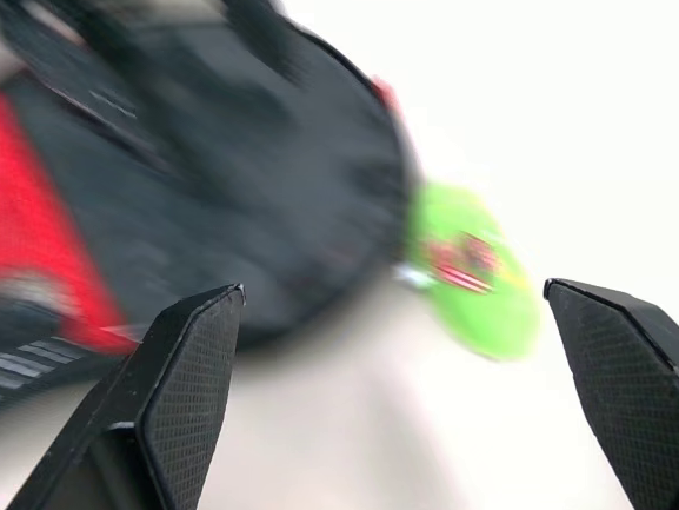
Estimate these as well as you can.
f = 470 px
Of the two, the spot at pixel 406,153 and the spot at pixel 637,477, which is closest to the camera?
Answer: The spot at pixel 637,477.
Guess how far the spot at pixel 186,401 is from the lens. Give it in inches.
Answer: 2.8 inches.
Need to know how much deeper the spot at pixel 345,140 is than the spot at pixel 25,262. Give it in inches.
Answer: 1.9 inches.
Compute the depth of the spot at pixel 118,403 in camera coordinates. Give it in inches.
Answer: 2.4 inches.
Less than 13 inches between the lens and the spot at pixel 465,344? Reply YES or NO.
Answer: YES.
